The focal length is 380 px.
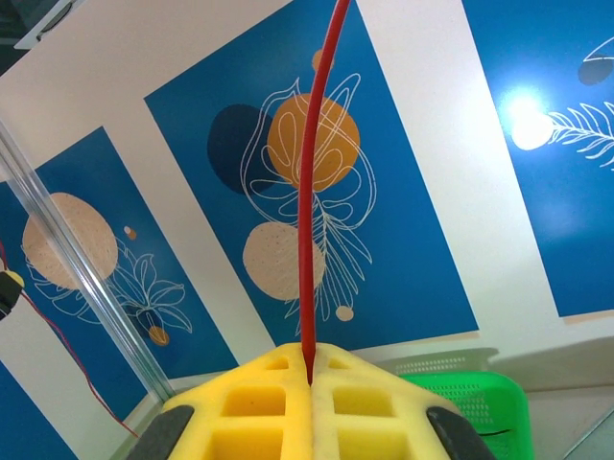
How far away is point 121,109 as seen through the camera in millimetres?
721

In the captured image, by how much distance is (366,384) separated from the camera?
72mm

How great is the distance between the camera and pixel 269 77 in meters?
0.608

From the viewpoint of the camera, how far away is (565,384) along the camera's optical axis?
0.648m

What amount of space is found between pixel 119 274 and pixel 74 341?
0.584ft

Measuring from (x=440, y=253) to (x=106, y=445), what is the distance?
0.854 metres

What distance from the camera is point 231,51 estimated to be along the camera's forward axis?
0.611m

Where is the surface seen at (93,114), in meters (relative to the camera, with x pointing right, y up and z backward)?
(-0.423, 0.231, -0.747)

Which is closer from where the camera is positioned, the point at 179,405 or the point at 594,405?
the point at 179,405

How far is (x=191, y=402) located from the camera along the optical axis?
6.6 centimetres

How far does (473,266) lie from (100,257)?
821mm

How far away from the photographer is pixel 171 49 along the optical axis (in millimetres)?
643

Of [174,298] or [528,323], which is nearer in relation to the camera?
[528,323]

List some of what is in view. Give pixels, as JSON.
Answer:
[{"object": "red strand", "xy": [307, 192]}]

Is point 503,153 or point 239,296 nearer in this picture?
point 503,153

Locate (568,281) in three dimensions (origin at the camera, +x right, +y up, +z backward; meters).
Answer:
(0.409, -0.080, -0.579)

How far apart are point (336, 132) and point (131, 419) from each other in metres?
0.852

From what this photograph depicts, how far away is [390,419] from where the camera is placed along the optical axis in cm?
6.1
